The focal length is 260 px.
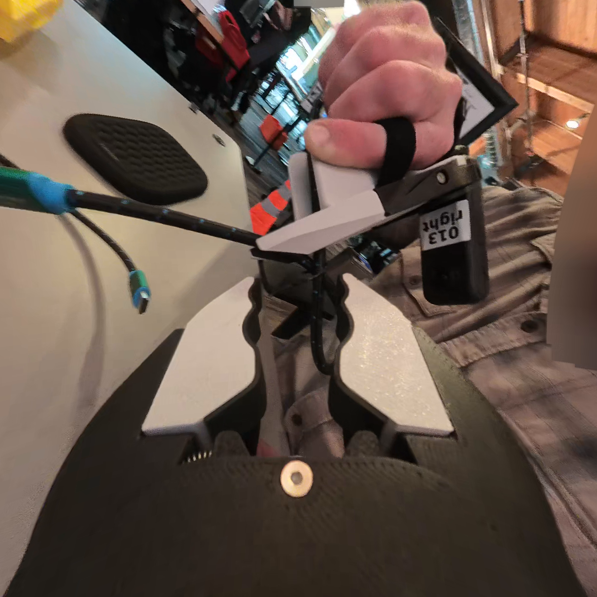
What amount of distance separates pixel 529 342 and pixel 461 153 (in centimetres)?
18.8

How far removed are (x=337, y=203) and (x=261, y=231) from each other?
1460mm

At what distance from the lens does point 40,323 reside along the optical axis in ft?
0.590

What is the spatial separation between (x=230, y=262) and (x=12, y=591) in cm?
36.4

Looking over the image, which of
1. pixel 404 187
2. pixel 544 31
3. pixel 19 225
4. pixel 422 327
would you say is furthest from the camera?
pixel 544 31

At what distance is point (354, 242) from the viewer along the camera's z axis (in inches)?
147.72

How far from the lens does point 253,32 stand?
7.642 feet

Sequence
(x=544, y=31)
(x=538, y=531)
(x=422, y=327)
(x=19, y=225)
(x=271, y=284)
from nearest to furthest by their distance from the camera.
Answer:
(x=538, y=531) → (x=19, y=225) → (x=422, y=327) → (x=271, y=284) → (x=544, y=31)

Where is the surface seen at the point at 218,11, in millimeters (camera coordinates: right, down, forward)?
(-509, -1834, 1661)

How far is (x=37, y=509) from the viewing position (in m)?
0.137

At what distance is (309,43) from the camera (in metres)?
5.004

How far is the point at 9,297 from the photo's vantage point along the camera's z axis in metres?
0.175

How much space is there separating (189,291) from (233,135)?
11.667 feet

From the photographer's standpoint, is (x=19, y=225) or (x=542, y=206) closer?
(x=19, y=225)

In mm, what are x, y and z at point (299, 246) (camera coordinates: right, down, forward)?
(1, -26, 128)

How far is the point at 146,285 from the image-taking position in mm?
187

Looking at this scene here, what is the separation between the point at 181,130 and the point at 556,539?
63.6 cm

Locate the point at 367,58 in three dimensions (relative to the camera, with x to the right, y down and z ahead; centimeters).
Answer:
(3.4, -11.8, 12.7)

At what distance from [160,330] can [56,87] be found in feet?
1.103

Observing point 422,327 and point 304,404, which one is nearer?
point 304,404

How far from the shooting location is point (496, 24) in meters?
3.453

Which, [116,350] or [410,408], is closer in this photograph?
[410,408]

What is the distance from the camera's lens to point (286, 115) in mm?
4774
